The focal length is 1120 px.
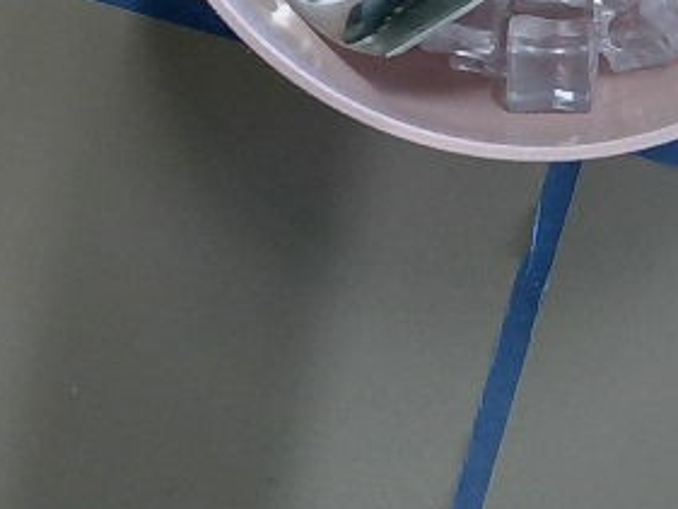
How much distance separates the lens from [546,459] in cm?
36.8

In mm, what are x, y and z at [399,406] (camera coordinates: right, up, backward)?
(20, -49, -370)

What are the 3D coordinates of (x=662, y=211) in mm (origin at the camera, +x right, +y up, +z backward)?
(105, 14, -356)

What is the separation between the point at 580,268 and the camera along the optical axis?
1.182ft

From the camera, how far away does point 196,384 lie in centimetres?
37.5

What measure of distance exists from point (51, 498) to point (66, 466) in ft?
0.037

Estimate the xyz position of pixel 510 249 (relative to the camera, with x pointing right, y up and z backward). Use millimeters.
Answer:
(56, 2, -361)

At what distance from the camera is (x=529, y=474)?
36.9cm

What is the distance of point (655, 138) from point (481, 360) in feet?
0.410

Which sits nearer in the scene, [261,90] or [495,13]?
[495,13]

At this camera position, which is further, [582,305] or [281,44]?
[582,305]

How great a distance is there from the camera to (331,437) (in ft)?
1.225

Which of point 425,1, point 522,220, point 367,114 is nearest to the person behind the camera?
point 367,114

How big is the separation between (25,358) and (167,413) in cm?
5.0

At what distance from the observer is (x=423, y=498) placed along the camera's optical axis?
373 millimetres

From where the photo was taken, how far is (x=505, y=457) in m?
0.369

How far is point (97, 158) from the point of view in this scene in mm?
369

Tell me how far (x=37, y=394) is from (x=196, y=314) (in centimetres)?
5.8

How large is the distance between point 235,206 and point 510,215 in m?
0.090

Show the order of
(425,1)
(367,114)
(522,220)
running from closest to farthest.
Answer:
(367,114), (425,1), (522,220)

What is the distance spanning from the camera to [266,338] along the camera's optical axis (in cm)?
37.1

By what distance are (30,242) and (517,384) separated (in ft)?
0.543

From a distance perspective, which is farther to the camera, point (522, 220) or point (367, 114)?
point (522, 220)
